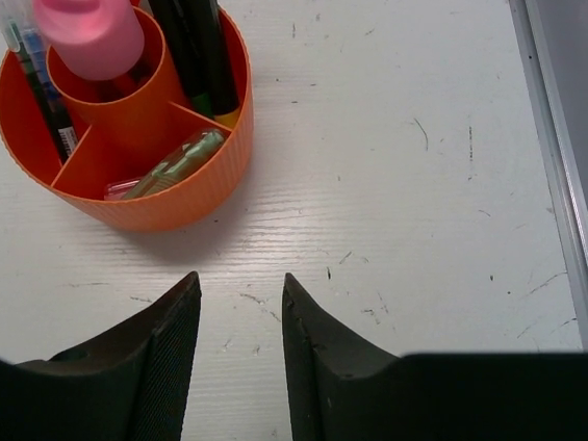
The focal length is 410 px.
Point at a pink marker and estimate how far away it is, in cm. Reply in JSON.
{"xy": [86, 18], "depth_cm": 17.7}
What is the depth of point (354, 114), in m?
0.328
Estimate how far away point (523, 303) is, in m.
0.290
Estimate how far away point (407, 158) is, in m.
0.318
